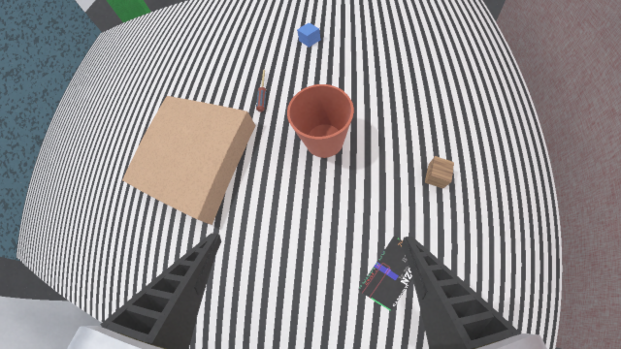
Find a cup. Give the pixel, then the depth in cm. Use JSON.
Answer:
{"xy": [321, 118], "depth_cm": 37.4}

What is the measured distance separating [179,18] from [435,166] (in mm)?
728

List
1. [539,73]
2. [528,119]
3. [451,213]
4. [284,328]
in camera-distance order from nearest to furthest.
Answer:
[284,328] < [451,213] < [528,119] < [539,73]

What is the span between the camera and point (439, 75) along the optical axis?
40.2cm

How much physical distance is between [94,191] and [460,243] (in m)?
0.669

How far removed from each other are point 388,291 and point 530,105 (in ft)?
1.440

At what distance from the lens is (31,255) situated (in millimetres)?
378

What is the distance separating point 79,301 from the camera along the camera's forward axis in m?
0.329

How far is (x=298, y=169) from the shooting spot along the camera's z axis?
1.214 ft

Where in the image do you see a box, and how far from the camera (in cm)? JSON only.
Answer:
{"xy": [190, 155], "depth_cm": 35.0}

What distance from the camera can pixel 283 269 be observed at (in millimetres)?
324

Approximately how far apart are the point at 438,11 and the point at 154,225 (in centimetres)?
73.1

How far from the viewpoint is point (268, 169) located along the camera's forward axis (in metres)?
0.376

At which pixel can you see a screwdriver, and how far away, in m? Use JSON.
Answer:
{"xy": [261, 96], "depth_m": 0.406}

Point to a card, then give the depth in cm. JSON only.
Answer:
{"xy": [388, 276], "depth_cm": 30.4}

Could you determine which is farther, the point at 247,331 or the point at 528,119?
the point at 528,119

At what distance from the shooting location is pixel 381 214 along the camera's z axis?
334 mm

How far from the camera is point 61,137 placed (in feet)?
1.617

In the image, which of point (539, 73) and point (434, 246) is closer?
point (434, 246)

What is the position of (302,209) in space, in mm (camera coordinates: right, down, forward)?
(-11, 48, 349)

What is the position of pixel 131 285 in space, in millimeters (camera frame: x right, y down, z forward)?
(-302, 187, 334)

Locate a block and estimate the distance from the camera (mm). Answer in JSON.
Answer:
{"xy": [440, 173], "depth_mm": 313}
